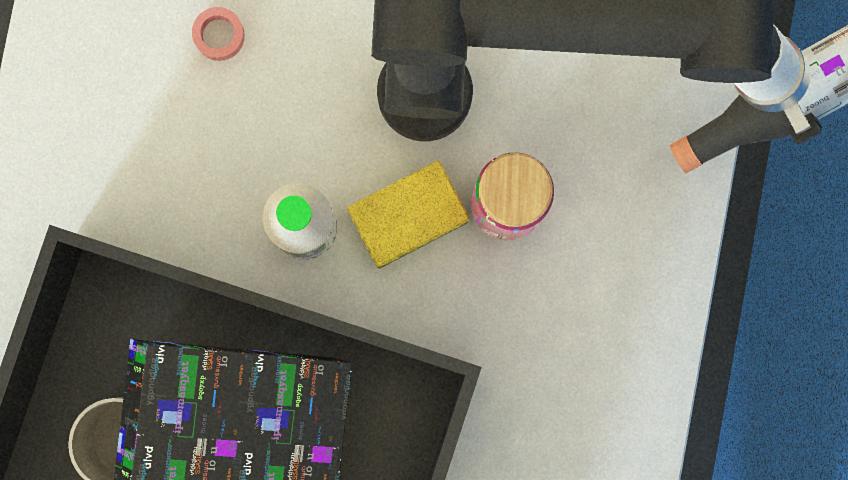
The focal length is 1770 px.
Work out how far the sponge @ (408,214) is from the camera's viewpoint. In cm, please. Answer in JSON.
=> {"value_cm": 165}
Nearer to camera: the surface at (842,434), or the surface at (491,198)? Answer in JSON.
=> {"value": "surface at (491,198)"}
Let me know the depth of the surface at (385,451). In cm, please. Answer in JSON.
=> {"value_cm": 166}
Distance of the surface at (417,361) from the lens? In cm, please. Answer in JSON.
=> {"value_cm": 167}
